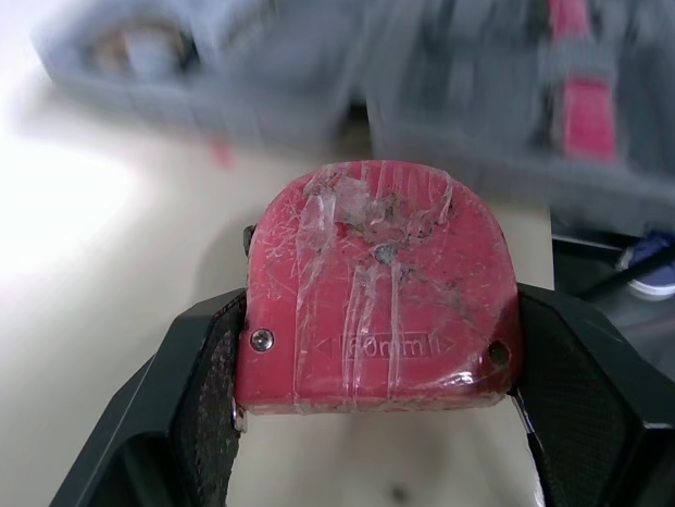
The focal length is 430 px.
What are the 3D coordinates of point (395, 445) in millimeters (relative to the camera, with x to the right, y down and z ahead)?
(14, 47, 105)

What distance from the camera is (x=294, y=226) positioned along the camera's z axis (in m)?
0.100

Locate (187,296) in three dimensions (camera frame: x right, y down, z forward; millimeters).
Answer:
(-46, 13, 131)

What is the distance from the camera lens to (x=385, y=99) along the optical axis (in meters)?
0.154

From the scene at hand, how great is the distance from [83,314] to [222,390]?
7.3cm

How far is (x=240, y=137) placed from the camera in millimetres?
163

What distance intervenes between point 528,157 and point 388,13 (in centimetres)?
10.1

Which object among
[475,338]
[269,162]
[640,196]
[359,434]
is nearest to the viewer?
[475,338]

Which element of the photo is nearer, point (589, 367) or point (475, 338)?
point (589, 367)

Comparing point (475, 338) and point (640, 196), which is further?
point (640, 196)

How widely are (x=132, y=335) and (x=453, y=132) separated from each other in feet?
0.395

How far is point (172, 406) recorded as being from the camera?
60 mm

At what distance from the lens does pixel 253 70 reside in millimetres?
183

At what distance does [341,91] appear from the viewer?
0.517 feet

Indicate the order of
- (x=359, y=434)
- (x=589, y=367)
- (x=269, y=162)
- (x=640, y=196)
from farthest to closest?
(x=269, y=162) → (x=640, y=196) → (x=359, y=434) → (x=589, y=367)

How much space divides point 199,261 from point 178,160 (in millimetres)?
48

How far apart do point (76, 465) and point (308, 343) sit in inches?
1.67

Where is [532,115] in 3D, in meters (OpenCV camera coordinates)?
(0.075, -0.053, 0.165)

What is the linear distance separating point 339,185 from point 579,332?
0.060 meters

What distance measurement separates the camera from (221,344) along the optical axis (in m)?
0.080

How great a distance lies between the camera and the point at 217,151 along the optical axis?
0.166 m

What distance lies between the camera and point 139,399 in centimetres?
6.2
